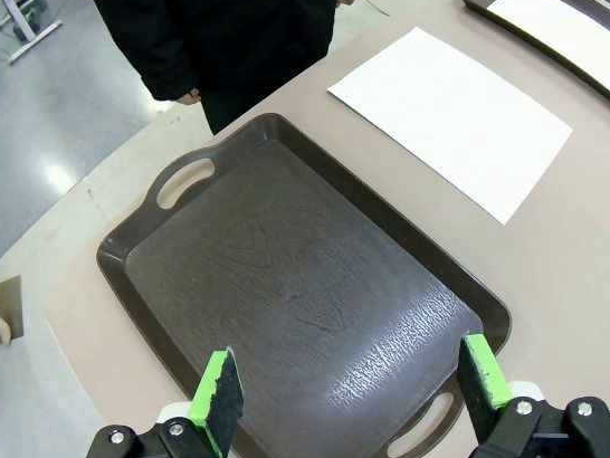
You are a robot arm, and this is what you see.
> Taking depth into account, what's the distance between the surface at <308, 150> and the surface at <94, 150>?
Roughly 162.7 cm
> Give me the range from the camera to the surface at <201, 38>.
Roughly 57.8 cm
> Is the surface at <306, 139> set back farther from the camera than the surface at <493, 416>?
Yep
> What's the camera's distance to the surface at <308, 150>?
Roughly 46.2 cm
